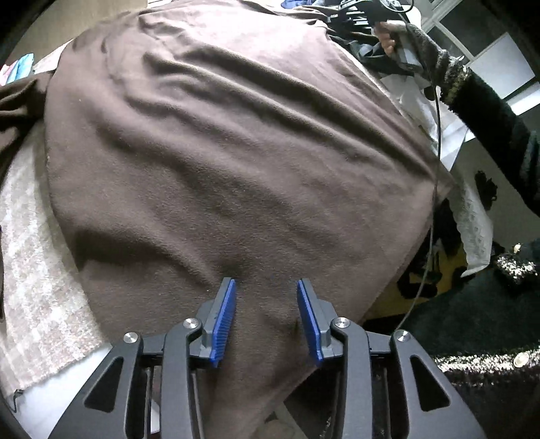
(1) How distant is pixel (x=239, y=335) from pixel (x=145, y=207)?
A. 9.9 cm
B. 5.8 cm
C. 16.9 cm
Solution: A
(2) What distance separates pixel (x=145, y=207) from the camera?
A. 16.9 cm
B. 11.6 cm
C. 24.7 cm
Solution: B
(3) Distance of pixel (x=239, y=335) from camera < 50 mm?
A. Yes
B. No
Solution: B
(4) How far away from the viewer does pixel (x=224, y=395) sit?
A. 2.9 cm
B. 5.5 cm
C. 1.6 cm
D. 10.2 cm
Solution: D
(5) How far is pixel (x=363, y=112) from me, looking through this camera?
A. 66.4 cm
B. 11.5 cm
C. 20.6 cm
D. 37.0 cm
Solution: C
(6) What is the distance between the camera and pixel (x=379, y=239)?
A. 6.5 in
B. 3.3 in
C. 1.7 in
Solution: A
